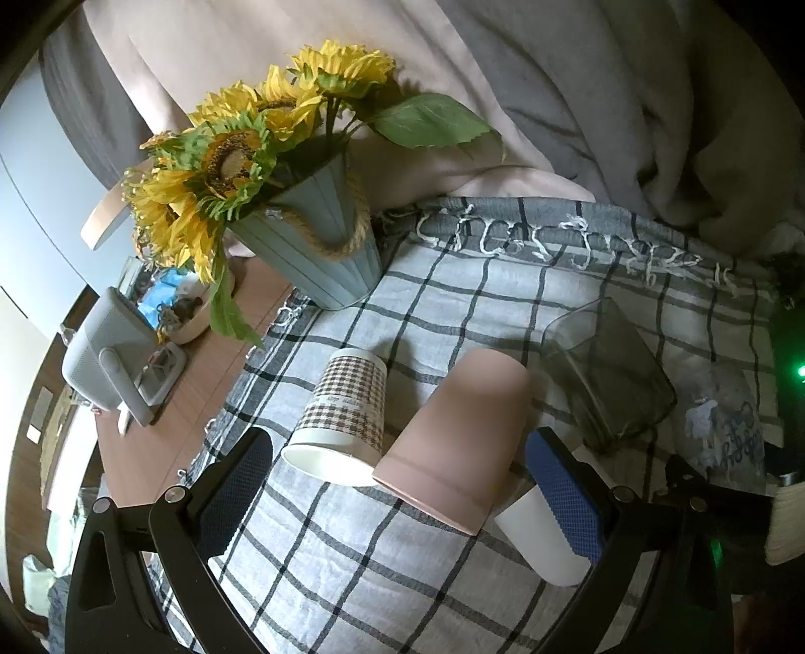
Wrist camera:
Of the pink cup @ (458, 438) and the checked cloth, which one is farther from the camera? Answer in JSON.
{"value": "checked cloth"}
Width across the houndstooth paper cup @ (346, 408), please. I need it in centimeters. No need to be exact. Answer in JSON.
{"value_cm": 6}
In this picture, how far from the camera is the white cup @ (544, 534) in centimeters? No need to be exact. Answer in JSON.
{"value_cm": 12}
